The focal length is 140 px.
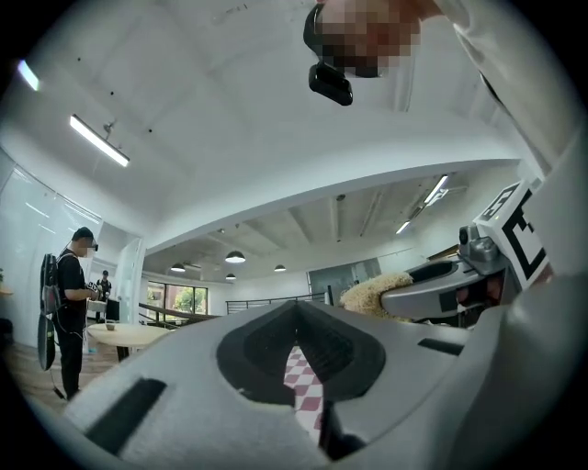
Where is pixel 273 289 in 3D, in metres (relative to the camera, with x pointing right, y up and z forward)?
(-0.981, -2.741, 6.280)

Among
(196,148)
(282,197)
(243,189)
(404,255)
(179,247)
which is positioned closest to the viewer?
(282,197)

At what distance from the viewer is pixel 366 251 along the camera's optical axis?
5.857 metres

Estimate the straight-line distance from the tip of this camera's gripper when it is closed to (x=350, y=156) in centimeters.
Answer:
171.3

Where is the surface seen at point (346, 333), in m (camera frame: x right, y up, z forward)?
(0.026, -0.050, 0.057)

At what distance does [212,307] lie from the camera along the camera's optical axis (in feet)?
19.055

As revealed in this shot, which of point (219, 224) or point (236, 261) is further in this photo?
point (236, 261)

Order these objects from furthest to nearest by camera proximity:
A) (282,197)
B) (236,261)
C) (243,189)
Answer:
1. (236,261)
2. (243,189)
3. (282,197)

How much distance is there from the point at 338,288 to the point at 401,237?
3864 millimetres

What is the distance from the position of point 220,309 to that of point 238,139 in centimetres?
739.3

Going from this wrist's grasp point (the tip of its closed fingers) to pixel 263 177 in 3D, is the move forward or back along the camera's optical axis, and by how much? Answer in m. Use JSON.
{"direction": "forward", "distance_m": 1.559}

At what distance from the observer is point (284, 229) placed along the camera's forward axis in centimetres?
531.8

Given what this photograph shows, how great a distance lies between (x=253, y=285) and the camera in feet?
21.617

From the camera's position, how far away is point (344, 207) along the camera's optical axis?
174.58 inches

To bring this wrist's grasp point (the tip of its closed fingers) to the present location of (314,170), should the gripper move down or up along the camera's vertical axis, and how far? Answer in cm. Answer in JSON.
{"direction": "up", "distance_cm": 75.4}

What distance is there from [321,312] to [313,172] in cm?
158.1

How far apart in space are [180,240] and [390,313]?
277.8cm

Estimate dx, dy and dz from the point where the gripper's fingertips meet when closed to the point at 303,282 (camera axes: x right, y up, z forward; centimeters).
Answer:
(43.3, -222.4, 595.7)

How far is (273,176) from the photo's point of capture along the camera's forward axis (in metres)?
1.621

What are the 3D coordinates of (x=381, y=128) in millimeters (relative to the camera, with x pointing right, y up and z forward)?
(1177, 1402, 1410)

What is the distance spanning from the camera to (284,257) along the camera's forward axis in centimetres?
669.6

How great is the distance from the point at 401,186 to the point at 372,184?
11.139 ft

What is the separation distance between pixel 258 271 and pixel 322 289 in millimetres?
3258

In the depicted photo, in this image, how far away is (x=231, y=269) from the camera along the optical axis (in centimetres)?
674.3

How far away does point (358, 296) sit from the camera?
14.6cm

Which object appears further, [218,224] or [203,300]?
[203,300]
